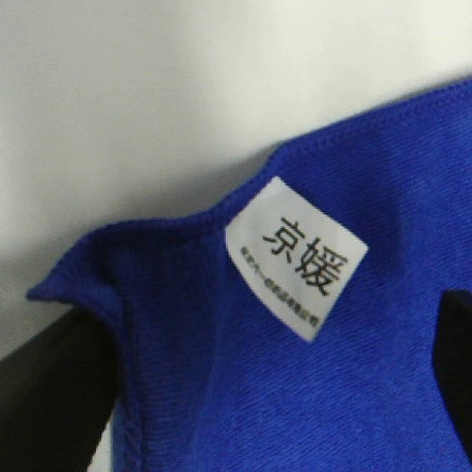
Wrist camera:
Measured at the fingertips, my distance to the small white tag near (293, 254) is 2 cm.
